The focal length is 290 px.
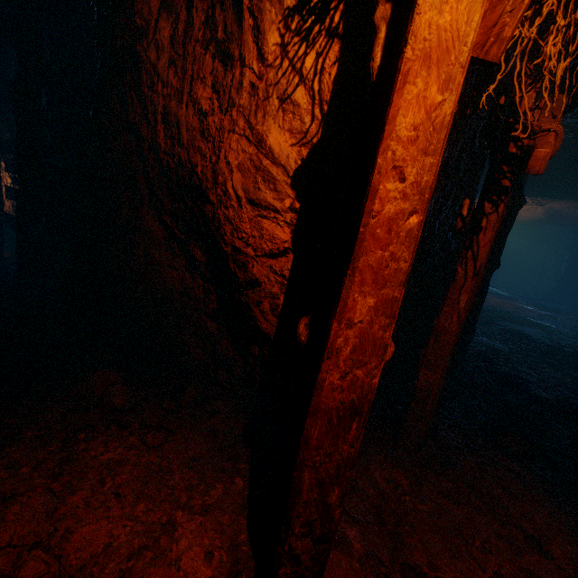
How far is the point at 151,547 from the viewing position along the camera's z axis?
166cm

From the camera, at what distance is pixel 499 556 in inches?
77.1

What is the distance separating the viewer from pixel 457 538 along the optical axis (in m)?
2.07

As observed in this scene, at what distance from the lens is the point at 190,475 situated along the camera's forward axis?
2.18 meters

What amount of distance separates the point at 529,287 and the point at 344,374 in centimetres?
3539

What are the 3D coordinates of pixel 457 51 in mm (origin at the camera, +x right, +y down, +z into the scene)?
(516, -729, 885)

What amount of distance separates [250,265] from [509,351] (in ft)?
23.8

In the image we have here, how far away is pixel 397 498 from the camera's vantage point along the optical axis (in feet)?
7.77

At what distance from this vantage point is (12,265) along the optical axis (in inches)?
235

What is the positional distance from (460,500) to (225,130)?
11.4 feet

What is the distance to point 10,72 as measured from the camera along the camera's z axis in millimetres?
5320

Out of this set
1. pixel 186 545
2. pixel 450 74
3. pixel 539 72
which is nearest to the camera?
pixel 450 74

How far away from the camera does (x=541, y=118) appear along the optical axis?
2396 mm

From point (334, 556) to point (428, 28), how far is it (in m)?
2.53

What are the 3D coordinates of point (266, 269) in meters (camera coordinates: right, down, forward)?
(-0.17, -0.15, 2.26)

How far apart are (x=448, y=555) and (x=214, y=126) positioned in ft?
11.7

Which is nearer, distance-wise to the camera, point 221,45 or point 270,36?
point 270,36

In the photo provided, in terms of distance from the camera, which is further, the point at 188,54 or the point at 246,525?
the point at 188,54

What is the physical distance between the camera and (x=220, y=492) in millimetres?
2145

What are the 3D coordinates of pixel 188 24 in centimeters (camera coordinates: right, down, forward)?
(-86, -227, 248)

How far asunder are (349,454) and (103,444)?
1935mm

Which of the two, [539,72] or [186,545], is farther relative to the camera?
[186,545]

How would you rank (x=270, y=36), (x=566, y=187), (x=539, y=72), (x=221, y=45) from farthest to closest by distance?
(x=566, y=187) > (x=221, y=45) > (x=270, y=36) > (x=539, y=72)
